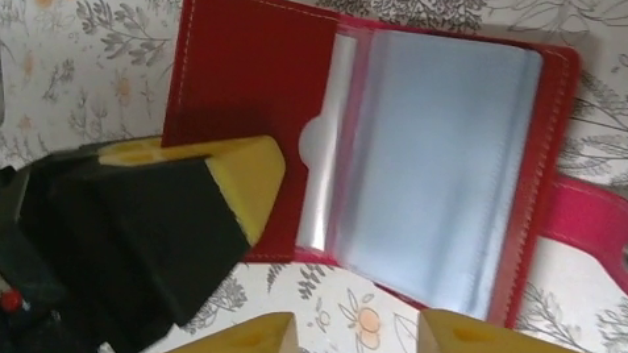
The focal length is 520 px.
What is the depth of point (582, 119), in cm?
16.7
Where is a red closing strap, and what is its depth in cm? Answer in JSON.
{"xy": [591, 220], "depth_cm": 16.3}
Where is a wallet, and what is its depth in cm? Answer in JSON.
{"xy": [419, 138], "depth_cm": 19.4}
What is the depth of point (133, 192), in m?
0.150
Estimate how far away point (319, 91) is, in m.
0.205
